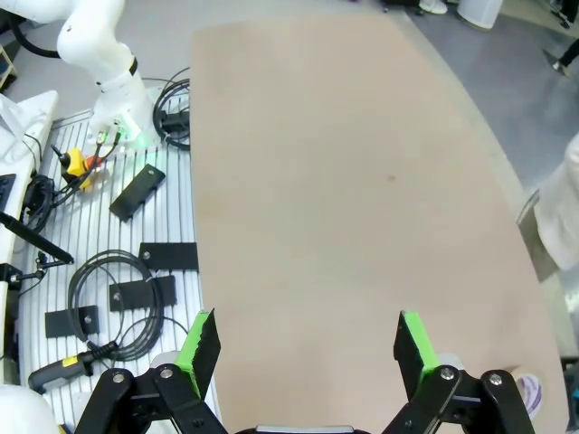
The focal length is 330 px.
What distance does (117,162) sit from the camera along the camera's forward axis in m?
0.763

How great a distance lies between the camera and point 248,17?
7.340 ft

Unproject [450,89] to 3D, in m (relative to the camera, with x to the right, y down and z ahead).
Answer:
(1.092, -0.924, 1.944)

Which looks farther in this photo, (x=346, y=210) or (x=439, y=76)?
(x=439, y=76)

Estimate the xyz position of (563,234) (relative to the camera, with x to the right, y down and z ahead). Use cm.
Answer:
(67.3, 2.4, 61.3)

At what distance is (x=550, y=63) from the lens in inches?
90.39

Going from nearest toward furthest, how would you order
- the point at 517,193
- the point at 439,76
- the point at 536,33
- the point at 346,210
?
the point at 346,210, the point at 517,193, the point at 439,76, the point at 536,33

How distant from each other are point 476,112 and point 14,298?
2.489 metres

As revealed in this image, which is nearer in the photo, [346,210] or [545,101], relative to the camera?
[346,210]

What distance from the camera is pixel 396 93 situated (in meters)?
0.678

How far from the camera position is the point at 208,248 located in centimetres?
51.8

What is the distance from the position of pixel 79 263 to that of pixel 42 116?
1.710 ft

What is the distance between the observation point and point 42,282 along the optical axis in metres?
0.620

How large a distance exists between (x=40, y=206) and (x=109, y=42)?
0.447m

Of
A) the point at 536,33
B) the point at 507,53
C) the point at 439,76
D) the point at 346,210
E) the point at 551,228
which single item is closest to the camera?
the point at 346,210

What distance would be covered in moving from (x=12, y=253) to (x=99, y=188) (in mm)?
293

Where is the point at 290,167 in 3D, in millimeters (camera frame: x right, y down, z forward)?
(0, -103, 586)

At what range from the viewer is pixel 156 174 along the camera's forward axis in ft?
2.410

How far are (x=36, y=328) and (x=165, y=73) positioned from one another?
1856 millimetres

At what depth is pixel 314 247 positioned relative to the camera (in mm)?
522

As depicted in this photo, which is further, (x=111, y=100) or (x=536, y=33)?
(x=536, y=33)

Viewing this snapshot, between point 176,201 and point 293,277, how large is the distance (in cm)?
37.2

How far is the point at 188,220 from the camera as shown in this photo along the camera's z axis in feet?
2.311
